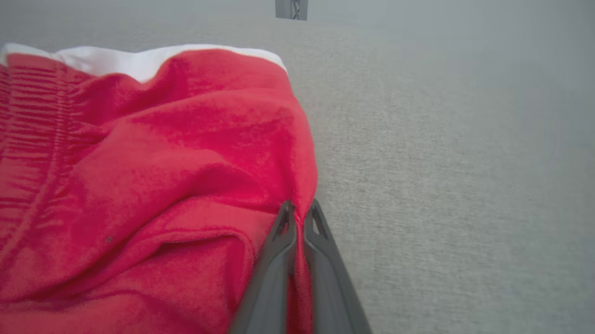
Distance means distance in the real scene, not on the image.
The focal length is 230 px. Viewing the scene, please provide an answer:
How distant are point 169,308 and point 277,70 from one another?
138mm

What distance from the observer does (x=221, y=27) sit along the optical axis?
0.225 m

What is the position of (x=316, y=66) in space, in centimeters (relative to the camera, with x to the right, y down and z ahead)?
(1.6, -9.7, 18.5)

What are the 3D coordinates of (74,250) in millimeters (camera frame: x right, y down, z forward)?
(-91, 27, 92)

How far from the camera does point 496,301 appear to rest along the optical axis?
0.093 meters

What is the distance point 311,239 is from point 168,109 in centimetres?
10.1

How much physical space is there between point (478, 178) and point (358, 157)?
0.070 m

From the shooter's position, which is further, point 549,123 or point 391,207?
point 549,123

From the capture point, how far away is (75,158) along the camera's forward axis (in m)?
0.118

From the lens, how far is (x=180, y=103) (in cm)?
12.0

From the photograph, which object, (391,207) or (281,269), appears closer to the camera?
(281,269)

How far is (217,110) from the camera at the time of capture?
0.383ft

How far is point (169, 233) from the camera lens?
9.8 centimetres

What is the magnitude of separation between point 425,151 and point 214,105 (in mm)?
122

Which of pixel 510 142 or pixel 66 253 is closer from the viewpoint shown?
pixel 66 253

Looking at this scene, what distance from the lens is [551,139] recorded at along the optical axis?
0.515 ft

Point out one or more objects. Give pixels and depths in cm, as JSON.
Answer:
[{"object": "red cloth", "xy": [153, 176], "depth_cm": 10.4}]

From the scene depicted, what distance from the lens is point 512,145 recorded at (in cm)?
14.8
